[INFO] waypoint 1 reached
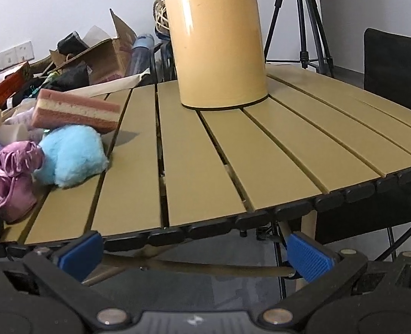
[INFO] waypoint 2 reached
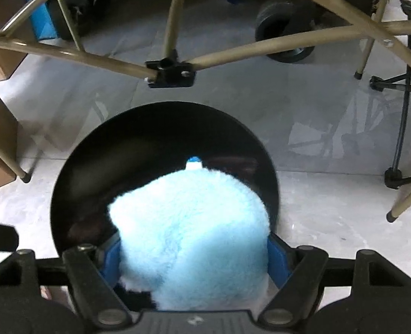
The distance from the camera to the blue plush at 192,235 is 11.6 centimeters.
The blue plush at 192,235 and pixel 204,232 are 0.5 centimeters apart.
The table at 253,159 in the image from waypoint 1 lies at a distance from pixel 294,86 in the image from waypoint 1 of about 27.8 centimeters.
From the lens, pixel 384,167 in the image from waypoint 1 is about 21.3 centimeters away.
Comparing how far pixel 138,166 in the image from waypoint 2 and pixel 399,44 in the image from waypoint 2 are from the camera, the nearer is pixel 399,44 in the image from waypoint 2.
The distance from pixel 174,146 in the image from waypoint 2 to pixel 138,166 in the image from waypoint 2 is 5.3 centimeters.
